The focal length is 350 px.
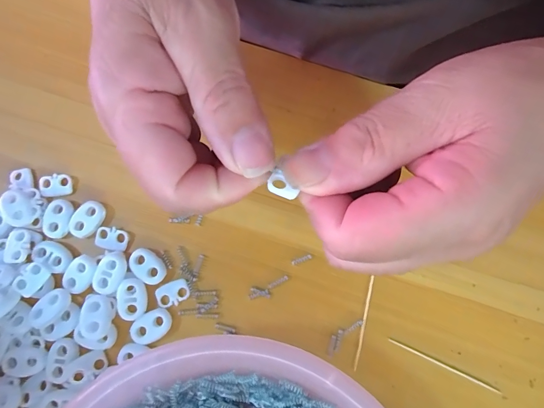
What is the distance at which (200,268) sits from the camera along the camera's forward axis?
19.5cm

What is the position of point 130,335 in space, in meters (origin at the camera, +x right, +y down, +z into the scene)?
(-0.075, 0.070, 0.185)

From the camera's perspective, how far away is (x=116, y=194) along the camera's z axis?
20.5cm

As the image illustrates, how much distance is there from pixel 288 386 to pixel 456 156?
12.8 centimetres

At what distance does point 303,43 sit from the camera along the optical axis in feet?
0.664

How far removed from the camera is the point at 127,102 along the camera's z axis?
0.364ft

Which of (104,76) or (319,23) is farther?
(319,23)

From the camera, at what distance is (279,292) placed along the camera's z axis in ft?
0.635

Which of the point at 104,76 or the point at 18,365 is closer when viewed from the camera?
the point at 104,76

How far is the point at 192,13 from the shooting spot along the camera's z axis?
0.375 ft

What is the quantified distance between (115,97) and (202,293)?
0.383 ft

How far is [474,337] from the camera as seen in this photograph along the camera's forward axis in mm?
190

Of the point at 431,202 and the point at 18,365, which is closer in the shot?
the point at 431,202

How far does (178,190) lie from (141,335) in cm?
10.8

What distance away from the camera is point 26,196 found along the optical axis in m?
0.196

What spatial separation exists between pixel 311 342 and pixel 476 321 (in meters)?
0.092

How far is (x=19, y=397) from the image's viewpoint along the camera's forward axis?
0.177 meters

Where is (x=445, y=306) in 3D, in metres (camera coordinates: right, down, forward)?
(0.097, 0.057, 0.193)

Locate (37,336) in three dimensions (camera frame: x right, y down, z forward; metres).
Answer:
(-0.125, 0.071, 0.185)

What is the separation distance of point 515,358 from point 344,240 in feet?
0.488

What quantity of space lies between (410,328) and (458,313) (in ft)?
0.093
